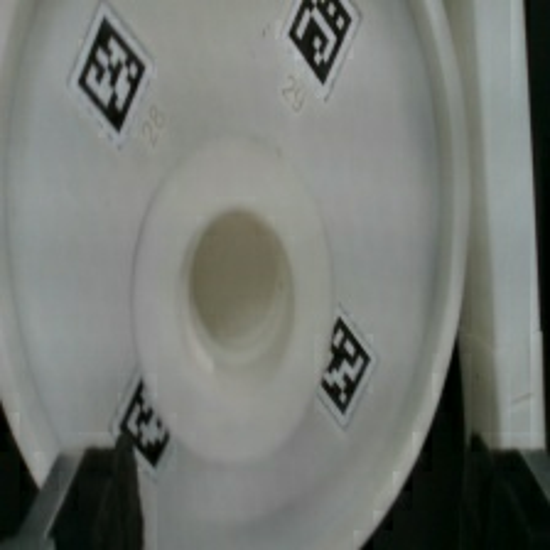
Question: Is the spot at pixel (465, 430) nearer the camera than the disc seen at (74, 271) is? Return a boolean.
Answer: false

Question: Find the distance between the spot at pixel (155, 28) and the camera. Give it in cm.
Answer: 16.2 cm

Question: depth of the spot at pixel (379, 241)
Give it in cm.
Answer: 18.1 cm

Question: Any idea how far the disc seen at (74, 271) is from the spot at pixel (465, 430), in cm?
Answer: 19.1 cm

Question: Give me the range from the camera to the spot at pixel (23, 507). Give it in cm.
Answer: 17.6 cm

